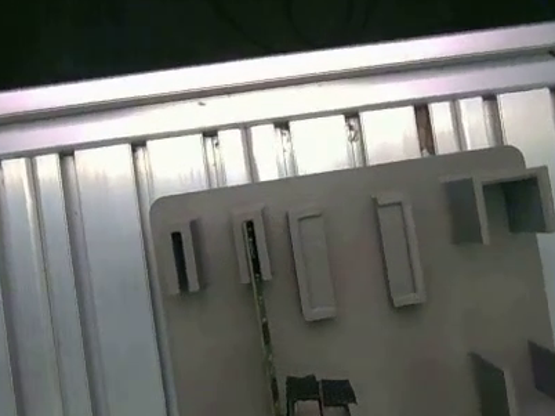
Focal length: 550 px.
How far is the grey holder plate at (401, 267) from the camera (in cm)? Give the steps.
Actual span ≈ 20.7 cm
Edge pixels: (170, 364), (546, 308)
Span in the image = √((546 − 170)² + (364 − 308)²) = 380 px
Distance = focal length × actual span / span in the image = 550 × 20.7 / 380 = 30.0 cm
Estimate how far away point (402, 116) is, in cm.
30.8
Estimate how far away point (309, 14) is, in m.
1.140
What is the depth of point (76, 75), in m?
1.118
